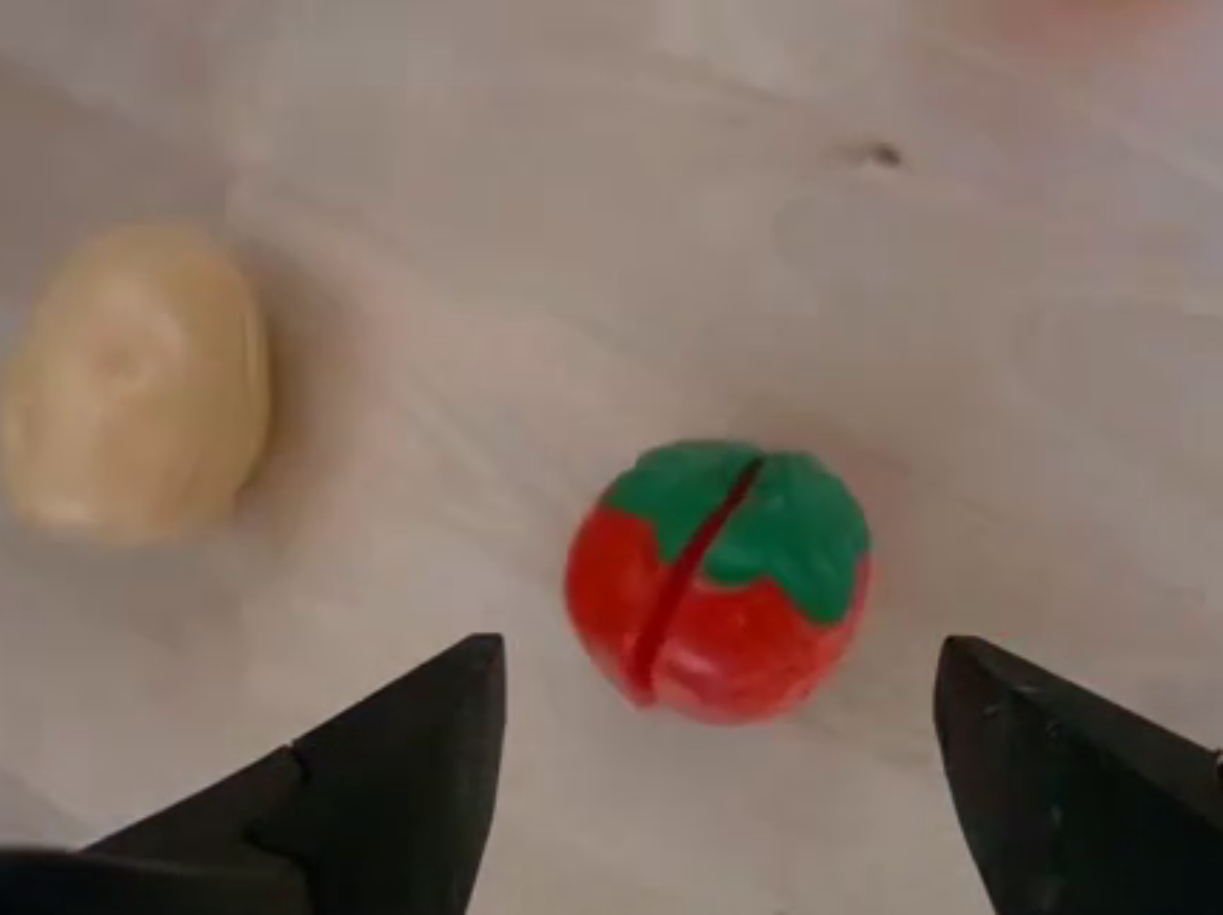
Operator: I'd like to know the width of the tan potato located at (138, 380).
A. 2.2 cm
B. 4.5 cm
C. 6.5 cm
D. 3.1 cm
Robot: B
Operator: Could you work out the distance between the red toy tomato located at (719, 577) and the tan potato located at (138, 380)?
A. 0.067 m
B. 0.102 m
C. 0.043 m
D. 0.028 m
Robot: B
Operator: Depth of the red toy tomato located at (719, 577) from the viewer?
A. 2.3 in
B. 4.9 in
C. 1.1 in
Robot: B
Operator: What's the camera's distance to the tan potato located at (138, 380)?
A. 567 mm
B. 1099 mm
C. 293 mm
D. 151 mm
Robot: D
